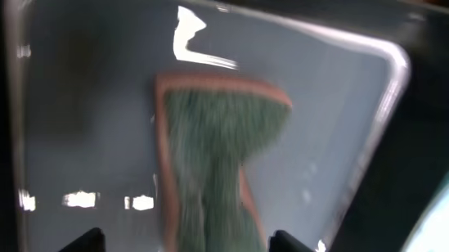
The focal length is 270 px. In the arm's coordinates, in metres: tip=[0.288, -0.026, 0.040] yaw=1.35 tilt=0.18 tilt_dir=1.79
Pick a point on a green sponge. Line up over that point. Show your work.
Green sponge: at (216, 180)
Spot straight below the gripper: (174, 189)
Offset right in the image ≈ 0.020 m
Offset up in the image ≈ 0.005 m
Image right, in the arm's axes = (cos(yaw), sin(yaw)) = (cos(1.35), sin(1.35)) = (0.219, 0.976)
Image up, in the arm's axes = (-sin(yaw), cos(yaw)) = (-0.976, 0.219)
Move = offset right × image right + offset up × image up = 0.020 × (0.219, 0.976) + 0.005 × (-0.976, 0.219) = (0.000, 0.021) m
Target = tip + move = (0.288, -0.026) + (0.000, 0.021) = (0.288, -0.005) m
Length of the move = √(0.000² + 0.021²) = 0.021 m
Lined up before moving (within 0.02 m)? 0.021 ≥ 0.02, so no
